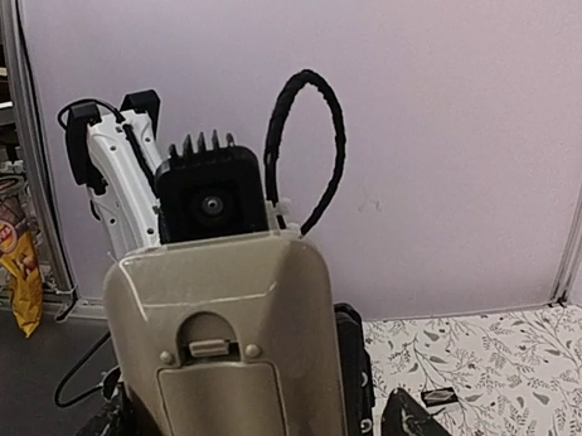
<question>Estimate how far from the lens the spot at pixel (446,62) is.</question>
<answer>around 611mm</answer>
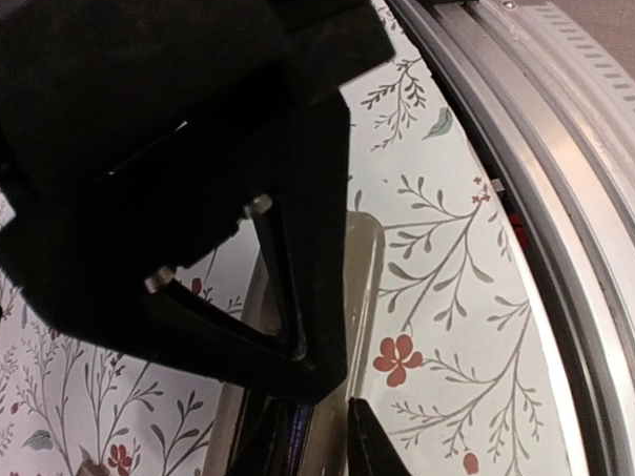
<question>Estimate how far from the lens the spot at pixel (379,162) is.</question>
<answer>around 170mm</answer>
